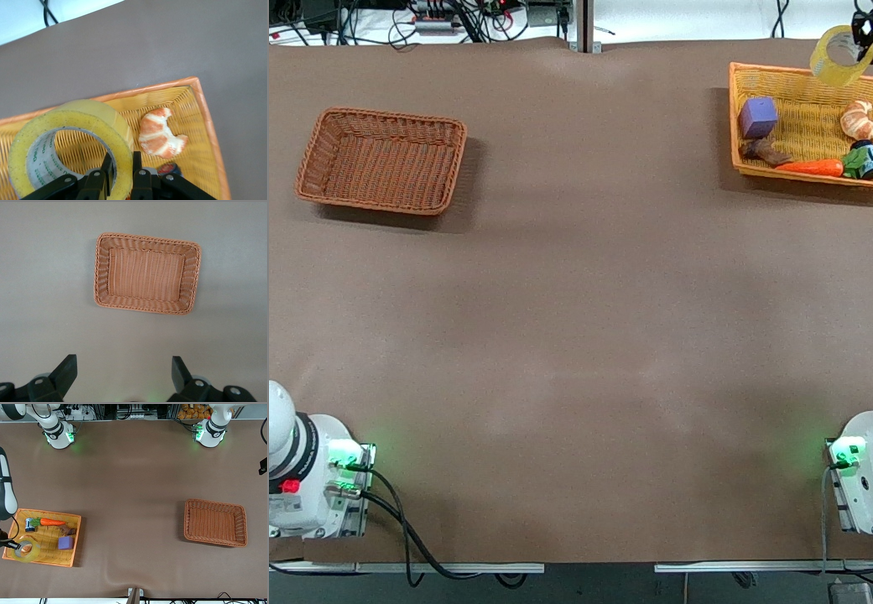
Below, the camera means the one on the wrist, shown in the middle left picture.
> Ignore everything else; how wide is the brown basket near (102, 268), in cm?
34.7
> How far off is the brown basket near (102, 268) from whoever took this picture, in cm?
56.2
